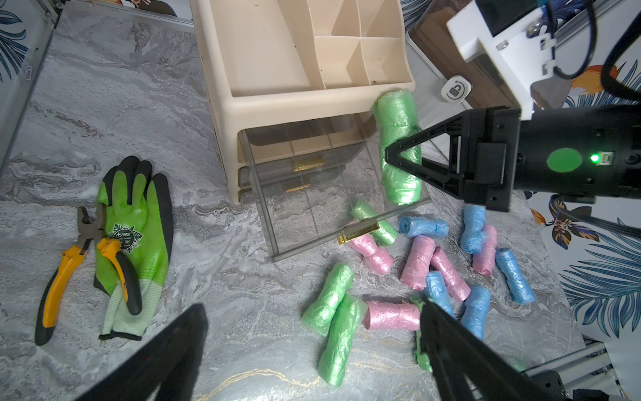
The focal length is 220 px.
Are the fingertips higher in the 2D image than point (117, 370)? yes
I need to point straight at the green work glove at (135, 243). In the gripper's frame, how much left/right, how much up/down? left by 0.262 m / down by 0.125 m
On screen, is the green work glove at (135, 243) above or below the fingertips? above
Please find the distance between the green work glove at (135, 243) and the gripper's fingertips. 0.350 m
